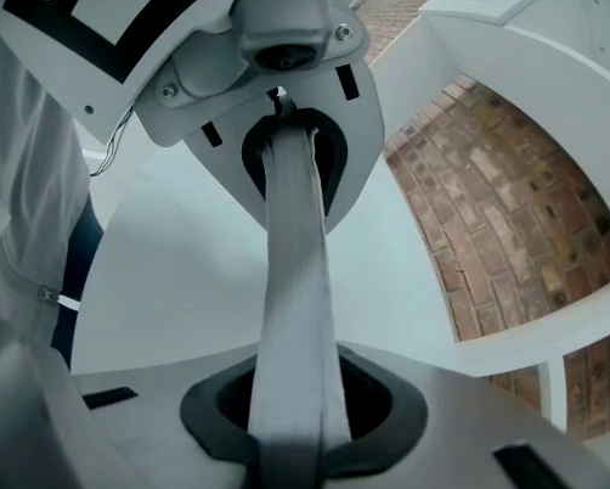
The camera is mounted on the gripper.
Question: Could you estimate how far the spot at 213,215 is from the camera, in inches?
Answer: 8.8in, roughly.

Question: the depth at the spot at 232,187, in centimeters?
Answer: 8.9cm or so.

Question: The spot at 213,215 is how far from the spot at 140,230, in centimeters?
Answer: About 9.0cm.

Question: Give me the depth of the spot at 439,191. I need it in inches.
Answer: The camera is 19.3in from the spot at 439,191.

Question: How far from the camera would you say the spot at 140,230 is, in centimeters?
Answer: Around 17.0cm.

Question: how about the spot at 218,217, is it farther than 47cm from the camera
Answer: Nope.

